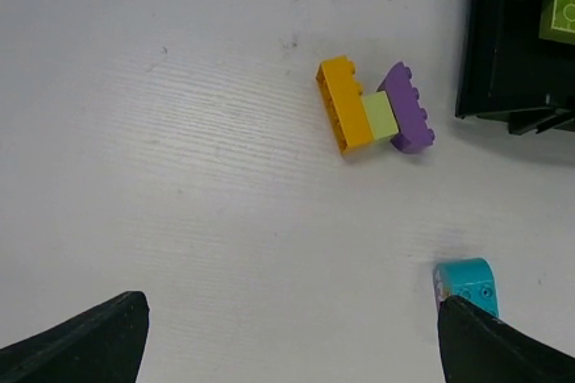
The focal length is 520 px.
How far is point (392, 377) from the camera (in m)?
0.387
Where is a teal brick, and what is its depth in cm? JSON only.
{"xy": [467, 282], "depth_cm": 35.7}
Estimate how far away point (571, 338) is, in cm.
40.2
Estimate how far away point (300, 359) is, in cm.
38.1
